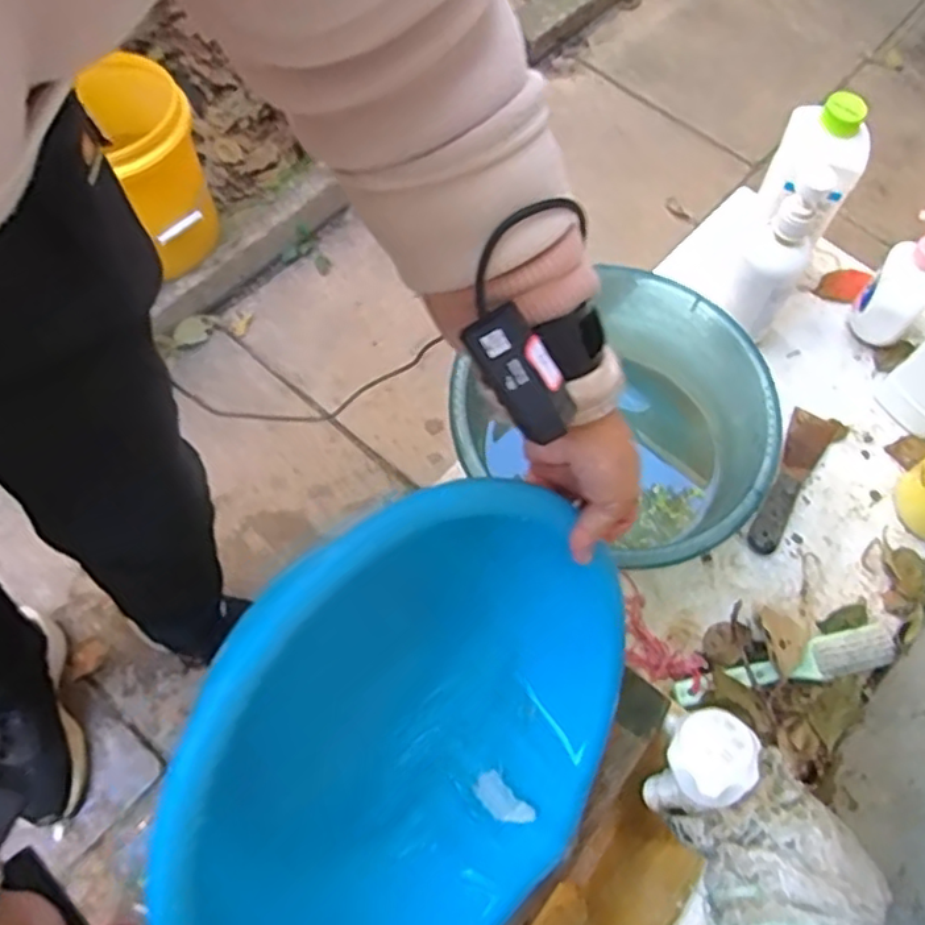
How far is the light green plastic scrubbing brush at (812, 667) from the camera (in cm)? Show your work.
Edge pixels: (671, 689), (896, 643)
Actual span across the view ≈ 21.7 cm
Span in pixels = sqrt((896 - 671)^2 + (689 - 643)^2) = 230 px
Focal length ≈ 770 px
Distance from the camera = focal length * actual span / span in pixels = 770 * 21.7 / 230 = 72.6 cm
